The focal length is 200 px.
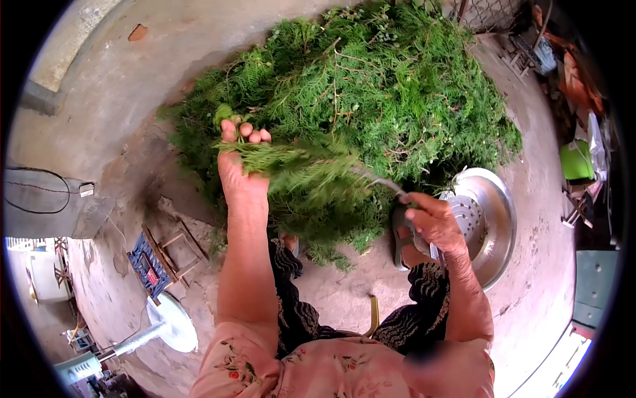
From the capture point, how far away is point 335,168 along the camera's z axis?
0.296m

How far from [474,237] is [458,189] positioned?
22.5 cm

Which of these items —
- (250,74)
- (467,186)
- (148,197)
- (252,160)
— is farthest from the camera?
(148,197)

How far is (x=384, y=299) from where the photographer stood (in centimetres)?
68.3

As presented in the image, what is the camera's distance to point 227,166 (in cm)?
24.3

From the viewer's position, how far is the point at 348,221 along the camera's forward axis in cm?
60.7

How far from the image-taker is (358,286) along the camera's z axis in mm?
698

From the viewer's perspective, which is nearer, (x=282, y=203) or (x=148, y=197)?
(x=282, y=203)

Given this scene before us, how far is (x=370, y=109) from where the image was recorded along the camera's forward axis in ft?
1.458

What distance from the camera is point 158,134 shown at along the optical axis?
66.1cm

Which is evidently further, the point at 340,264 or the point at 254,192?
the point at 340,264

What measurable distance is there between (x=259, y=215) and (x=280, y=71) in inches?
18.53

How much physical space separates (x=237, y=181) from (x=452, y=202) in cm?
76.6

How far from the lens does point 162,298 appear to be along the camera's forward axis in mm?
711

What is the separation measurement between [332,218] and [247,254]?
0.368 meters

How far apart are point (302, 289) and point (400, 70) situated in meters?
0.789

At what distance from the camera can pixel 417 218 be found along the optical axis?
11.52 inches

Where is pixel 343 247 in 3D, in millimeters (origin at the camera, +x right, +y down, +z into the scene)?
(109, 181, 720)

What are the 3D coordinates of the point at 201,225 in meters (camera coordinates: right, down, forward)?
(-0.492, 0.121, 0.788)

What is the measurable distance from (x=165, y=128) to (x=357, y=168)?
0.806m

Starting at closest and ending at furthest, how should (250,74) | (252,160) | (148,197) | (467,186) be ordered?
(252,160)
(250,74)
(467,186)
(148,197)

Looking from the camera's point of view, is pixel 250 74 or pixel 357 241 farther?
pixel 357 241

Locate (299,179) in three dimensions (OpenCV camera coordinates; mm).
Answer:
(-19, -24, 269)
